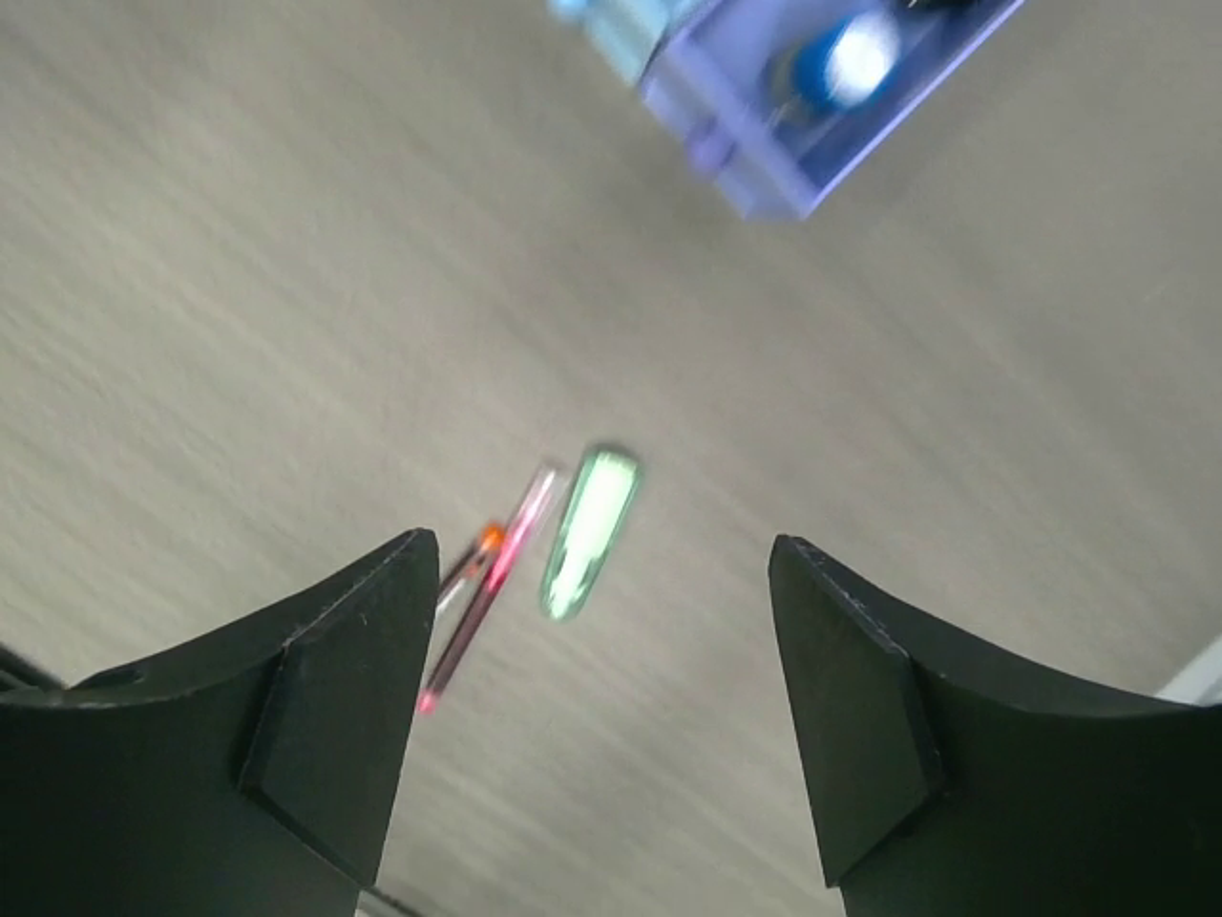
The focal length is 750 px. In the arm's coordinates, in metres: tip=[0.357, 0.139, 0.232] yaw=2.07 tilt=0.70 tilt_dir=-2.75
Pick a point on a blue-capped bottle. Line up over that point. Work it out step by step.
Blue-capped bottle: pixel (841, 58)
Going straight down, the gripper lands at: (569, 418)
Gap right in the picture ≈ 0.091 m
Gap up in the picture ≈ 0.134 m
Picture right, in the arm's axes = (cos(yaw), sin(yaw)) = (cos(2.07), sin(2.07)) = (-0.479, 0.878)
Picture up, in the arm's axes = (-sin(yaw), cos(yaw)) = (-0.878, -0.479)
Move = gap right * picture right + gap up * picture up = 0.091 * (-0.479, 0.878) + 0.134 * (-0.878, -0.479) = (-0.161, 0.016) m
Target = tip + move = (0.357, 0.139) + (-0.161, 0.016) = (0.196, 0.155) m
Length of the move = sqrt((-0.161)^2 + 0.016^2) = 0.162 m
Already lined up (within 0.02 m)? 0.162 >= 0.02, so no
